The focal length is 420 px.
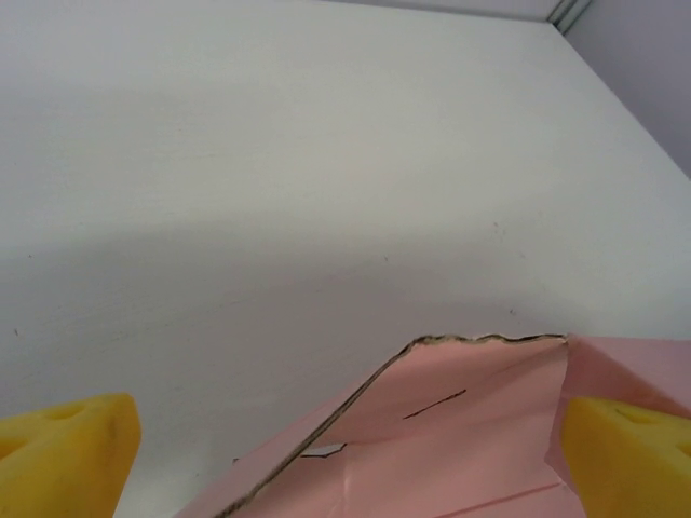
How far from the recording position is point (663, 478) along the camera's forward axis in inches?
2.50

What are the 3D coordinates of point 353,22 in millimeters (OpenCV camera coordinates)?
(11, -222, 394)

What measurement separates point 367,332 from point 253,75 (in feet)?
0.68

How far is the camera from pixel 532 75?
0.47 meters

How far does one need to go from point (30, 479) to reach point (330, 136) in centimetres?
27.4

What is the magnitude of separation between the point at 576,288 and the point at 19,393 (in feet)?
1.13

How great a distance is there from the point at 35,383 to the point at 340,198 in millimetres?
189

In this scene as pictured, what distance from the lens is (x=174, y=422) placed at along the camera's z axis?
0.598 feet

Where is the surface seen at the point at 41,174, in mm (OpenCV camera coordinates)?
(-155, -44, 215)

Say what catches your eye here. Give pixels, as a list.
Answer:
- box (465, 425)

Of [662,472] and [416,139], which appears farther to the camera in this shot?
[416,139]

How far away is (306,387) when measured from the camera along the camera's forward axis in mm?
210

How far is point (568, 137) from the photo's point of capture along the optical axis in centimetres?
43.3

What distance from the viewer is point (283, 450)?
192mm

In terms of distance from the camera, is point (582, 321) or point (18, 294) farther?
point (582, 321)

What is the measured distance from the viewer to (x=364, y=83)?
0.35m

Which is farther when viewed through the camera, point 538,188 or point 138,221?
point 538,188

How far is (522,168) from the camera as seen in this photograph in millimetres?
373
